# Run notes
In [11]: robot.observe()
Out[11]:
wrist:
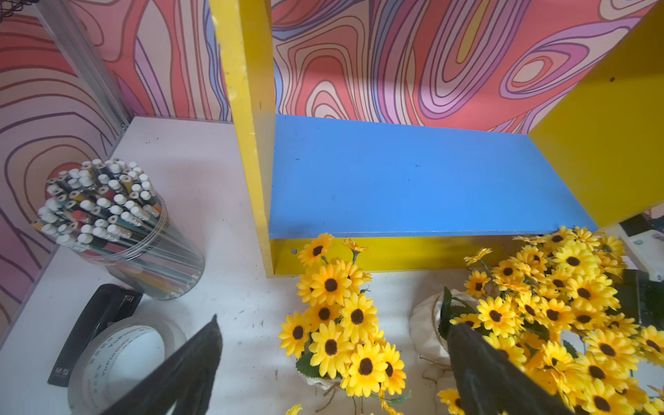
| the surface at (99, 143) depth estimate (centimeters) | 46.1 |
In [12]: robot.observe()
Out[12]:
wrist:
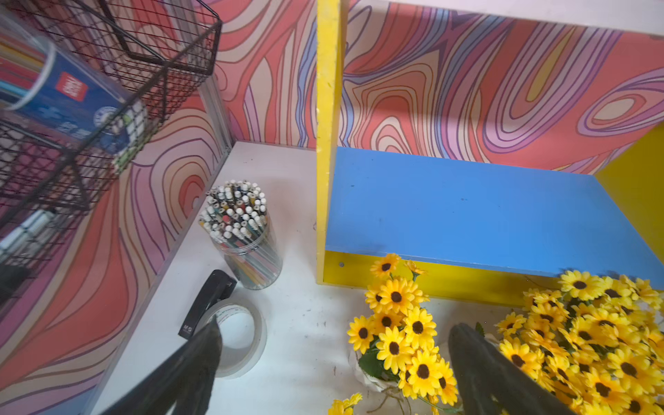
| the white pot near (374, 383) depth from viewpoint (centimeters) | 29.3 |
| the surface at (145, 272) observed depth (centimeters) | 44.1 |
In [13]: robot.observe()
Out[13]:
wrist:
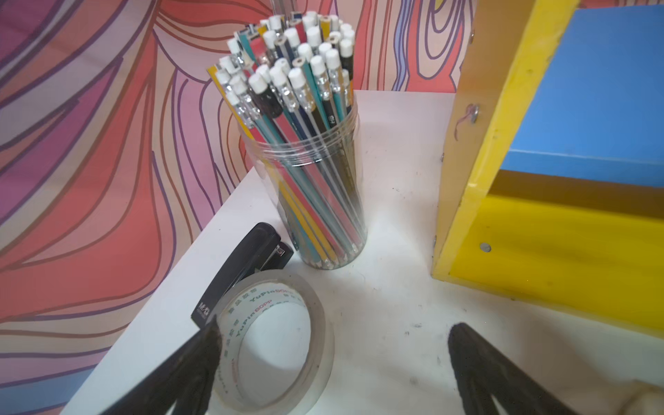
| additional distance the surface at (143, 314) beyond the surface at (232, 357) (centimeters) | 4.5 |
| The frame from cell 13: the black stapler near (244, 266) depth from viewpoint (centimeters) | 21.2 |
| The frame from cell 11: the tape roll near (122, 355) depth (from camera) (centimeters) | 29.4 |
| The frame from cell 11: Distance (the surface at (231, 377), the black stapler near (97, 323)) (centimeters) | 16.9 |
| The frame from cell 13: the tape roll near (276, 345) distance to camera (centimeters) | 20.7 |
